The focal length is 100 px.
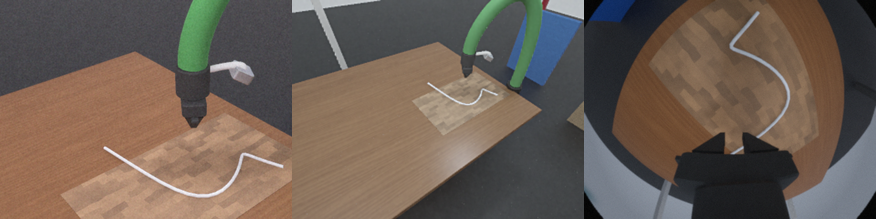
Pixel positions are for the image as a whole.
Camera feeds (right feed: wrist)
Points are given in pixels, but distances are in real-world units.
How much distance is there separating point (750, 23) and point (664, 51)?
17.8 cm

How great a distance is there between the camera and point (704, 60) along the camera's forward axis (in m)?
0.177

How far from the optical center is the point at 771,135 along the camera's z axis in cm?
26.4

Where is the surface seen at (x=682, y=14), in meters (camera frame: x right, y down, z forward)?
(-0.093, -0.187, 0.128)

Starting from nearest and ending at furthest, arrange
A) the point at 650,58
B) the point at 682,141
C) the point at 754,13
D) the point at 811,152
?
the point at 754,13 < the point at 650,58 < the point at 682,141 < the point at 811,152

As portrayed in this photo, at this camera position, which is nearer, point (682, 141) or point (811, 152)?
point (682, 141)

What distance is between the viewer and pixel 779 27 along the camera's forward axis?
0.469 feet

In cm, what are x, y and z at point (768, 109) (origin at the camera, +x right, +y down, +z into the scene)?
(8.8, 0.1, 22.7)

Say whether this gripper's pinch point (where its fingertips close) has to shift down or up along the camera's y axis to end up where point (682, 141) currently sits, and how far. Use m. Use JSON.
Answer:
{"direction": "down", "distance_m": 0.058}

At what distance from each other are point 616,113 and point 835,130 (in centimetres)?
91.3

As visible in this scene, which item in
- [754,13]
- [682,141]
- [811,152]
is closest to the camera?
[754,13]

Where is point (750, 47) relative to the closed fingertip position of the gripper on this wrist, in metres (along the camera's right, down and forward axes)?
(0.034, -0.149, 0.031)

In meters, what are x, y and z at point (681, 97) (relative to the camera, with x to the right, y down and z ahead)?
(-0.107, -0.027, 0.209)

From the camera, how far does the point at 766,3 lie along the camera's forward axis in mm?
118

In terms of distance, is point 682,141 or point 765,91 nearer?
point 765,91

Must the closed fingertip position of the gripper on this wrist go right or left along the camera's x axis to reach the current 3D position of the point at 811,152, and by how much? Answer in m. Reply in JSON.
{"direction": "right", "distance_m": 0.353}

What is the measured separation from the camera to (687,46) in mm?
162

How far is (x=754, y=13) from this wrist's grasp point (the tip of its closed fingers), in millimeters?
218

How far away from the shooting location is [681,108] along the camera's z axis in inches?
8.81

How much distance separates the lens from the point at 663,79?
0.189 metres

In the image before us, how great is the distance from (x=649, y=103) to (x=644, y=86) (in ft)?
0.156

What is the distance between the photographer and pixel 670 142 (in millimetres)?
276

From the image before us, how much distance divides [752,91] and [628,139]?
1.722 ft

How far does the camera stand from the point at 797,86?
0.201m

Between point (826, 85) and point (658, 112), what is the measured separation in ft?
1.513

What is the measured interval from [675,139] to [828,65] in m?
0.485
